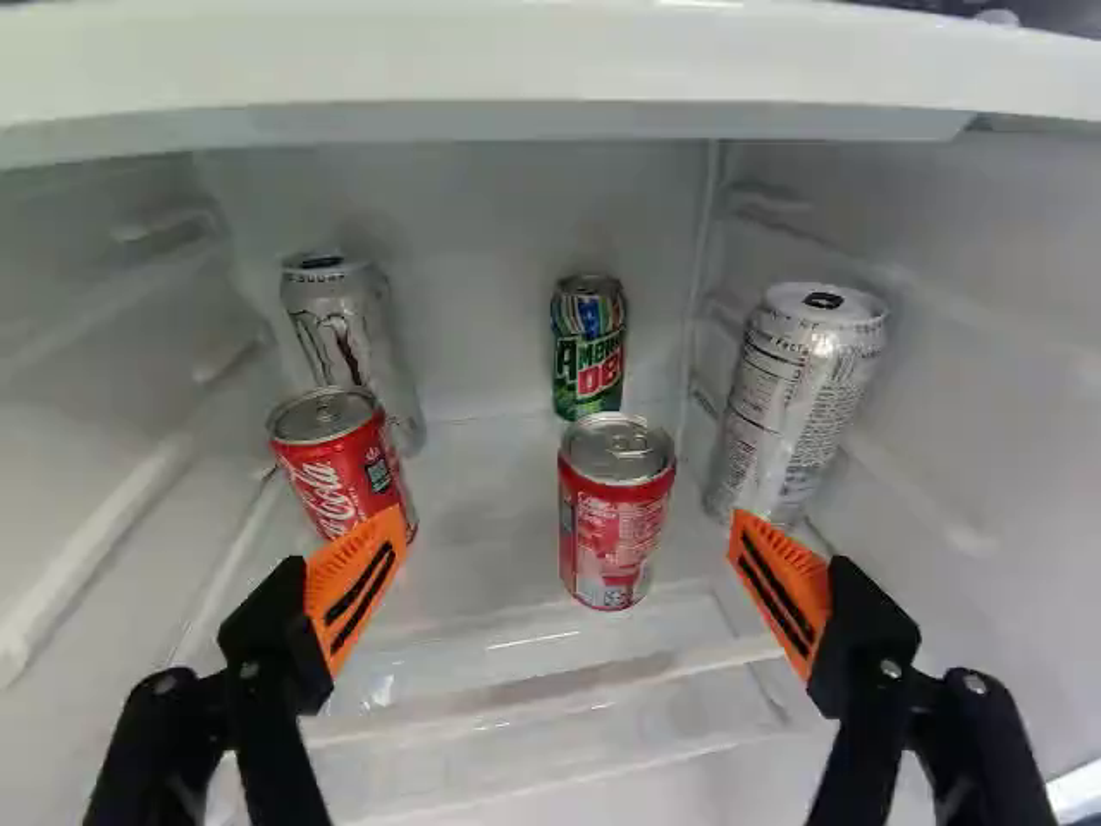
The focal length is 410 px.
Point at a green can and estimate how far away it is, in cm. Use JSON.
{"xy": [589, 348], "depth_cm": 33.3}
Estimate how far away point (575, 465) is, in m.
0.19
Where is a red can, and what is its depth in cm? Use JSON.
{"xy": [615, 513], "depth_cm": 18.9}
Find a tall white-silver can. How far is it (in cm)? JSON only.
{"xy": [797, 400], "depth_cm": 20.4}
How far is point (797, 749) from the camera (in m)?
0.33
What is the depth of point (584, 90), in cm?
7.6
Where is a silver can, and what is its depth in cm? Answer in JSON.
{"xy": [344, 327], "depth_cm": 26.3}
